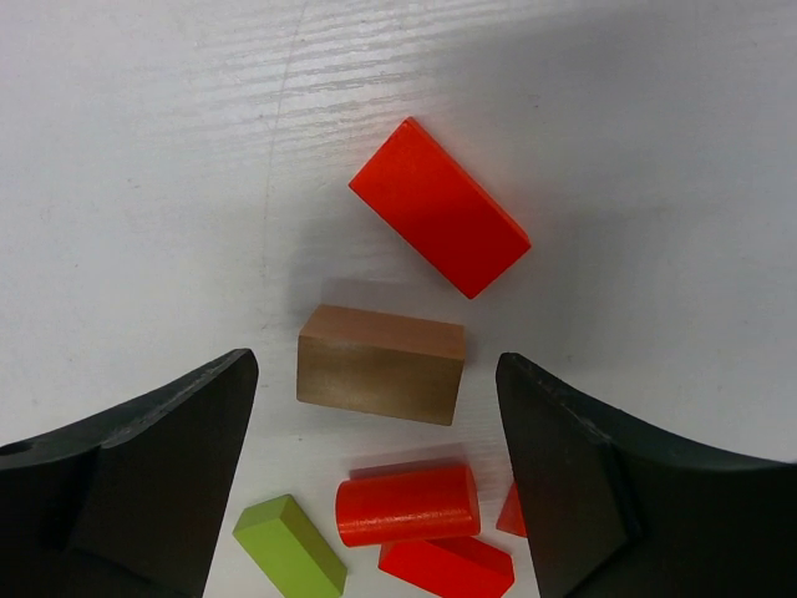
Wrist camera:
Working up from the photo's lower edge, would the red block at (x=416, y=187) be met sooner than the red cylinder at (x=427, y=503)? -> No
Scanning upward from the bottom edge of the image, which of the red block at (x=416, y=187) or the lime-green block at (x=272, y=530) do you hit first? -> The lime-green block
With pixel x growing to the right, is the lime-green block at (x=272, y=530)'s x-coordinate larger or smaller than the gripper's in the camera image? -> Smaller
